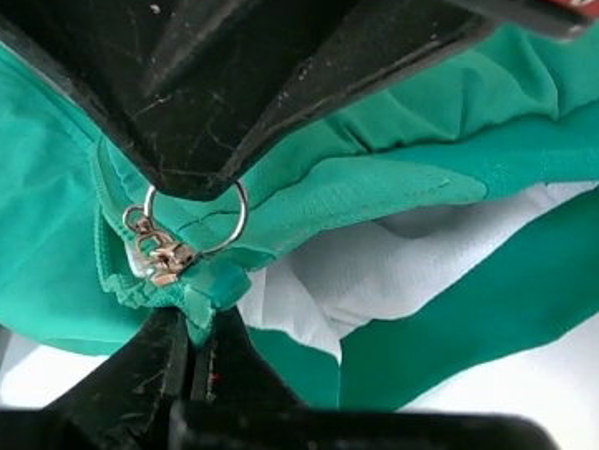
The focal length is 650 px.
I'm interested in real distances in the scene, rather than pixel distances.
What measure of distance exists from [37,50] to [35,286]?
206 millimetres

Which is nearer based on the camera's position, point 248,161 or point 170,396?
point 170,396

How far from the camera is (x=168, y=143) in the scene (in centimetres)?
11.2

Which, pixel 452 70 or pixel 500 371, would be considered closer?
pixel 452 70

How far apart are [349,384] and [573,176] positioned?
12.5 cm

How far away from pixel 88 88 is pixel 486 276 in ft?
0.65

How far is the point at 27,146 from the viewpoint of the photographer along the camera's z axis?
0.30 metres

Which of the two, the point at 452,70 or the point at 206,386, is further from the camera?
the point at 452,70

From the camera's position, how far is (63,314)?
0.842 feet

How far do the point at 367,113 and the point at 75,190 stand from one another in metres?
0.15

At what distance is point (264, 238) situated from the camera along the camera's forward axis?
160 millimetres

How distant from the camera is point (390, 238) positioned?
0.880ft

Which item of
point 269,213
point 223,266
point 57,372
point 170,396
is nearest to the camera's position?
point 170,396

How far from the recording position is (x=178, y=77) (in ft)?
0.32

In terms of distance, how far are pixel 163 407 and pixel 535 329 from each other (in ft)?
0.67

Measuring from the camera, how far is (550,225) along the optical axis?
0.850 feet

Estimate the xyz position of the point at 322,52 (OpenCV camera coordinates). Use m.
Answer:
(0.003, -0.025, 0.095)

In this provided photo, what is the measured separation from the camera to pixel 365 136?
0.20 metres

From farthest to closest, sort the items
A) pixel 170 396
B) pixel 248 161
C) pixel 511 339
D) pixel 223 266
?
pixel 511 339
pixel 223 266
pixel 248 161
pixel 170 396

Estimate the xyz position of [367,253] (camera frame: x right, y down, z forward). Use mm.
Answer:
(27, 12, 270)

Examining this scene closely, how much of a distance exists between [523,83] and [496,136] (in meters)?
0.03

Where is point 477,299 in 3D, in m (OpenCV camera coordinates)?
(0.068, 0.029, 0.262)

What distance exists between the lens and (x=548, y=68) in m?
0.23
